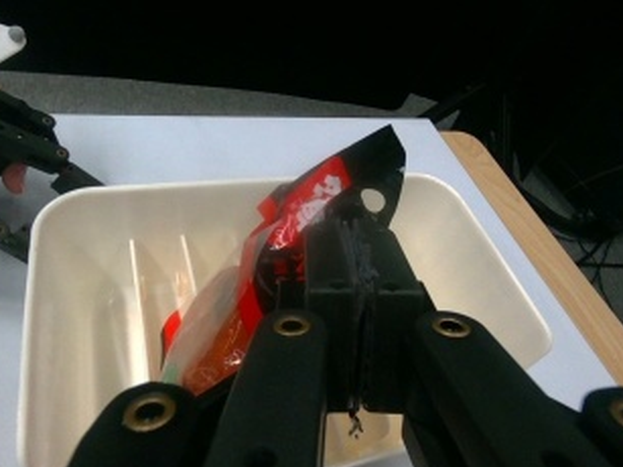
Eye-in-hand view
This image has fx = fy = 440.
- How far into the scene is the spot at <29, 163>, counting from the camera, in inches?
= 10.5
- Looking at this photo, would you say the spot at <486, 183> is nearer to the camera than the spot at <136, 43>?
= Yep
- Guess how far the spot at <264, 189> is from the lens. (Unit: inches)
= 9.6
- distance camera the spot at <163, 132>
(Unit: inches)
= 14.9
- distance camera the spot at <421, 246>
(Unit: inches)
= 11.8
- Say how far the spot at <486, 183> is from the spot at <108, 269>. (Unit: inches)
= 15.2
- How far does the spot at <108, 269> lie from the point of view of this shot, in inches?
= 9.9
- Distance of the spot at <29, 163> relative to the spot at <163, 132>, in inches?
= 5.0
